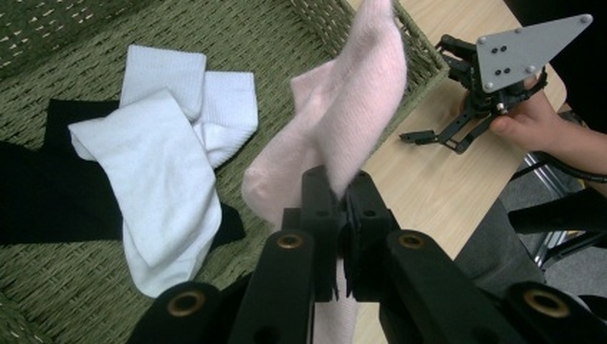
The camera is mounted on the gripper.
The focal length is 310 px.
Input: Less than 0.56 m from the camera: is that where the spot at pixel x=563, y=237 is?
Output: Nope
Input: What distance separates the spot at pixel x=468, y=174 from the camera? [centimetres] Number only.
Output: 41.1
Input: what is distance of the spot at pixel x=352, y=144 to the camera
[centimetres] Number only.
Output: 9.6
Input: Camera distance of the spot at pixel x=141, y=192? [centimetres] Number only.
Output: 24.8
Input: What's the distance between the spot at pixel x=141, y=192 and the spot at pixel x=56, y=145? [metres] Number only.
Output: 0.084
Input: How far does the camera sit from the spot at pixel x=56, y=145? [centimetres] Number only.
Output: 25.6
